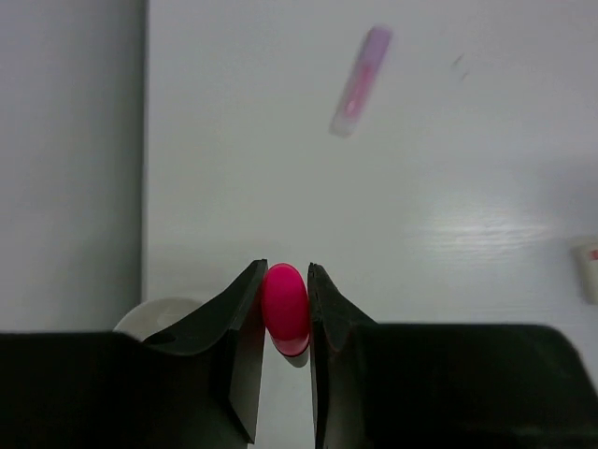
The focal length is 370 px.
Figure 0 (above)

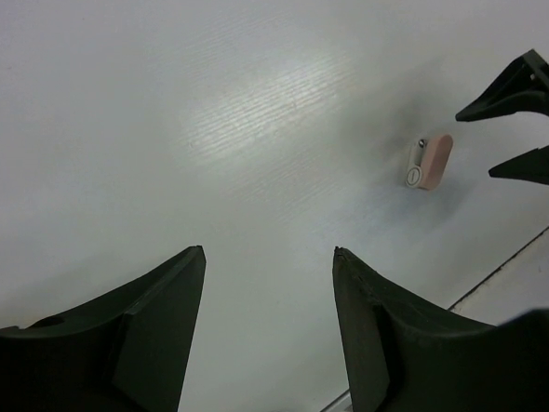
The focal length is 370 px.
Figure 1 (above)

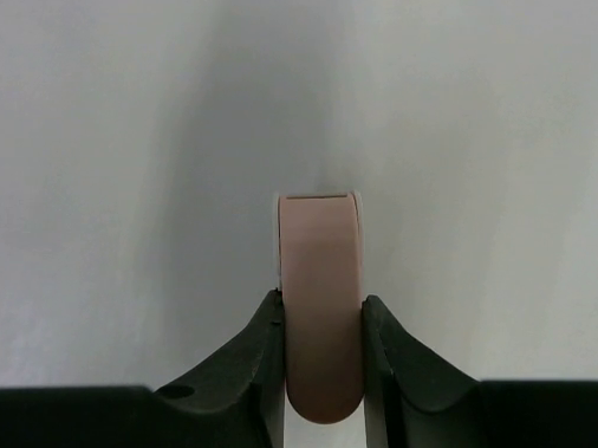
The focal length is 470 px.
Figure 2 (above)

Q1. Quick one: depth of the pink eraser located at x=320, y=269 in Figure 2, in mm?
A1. 129 mm

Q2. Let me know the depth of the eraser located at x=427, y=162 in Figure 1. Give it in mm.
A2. 405 mm

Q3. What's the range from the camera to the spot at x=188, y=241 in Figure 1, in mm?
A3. 351 mm

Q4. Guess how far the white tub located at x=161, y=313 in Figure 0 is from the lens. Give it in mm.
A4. 336 mm

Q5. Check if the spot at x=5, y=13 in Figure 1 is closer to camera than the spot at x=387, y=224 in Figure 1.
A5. Yes

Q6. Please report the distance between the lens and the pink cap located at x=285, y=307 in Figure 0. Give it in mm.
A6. 109 mm

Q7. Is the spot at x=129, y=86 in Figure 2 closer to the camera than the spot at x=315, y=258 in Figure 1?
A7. Yes

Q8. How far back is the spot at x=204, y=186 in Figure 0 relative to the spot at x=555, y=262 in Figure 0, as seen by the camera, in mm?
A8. 68 mm

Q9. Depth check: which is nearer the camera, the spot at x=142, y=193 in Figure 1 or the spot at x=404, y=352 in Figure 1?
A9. The spot at x=404, y=352 in Figure 1

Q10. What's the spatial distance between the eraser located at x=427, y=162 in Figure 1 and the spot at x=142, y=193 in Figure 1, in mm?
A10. 303 mm

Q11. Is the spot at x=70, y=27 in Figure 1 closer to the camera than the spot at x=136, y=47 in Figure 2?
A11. No

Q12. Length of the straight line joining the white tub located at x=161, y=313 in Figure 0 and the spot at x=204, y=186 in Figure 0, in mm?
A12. 149 mm

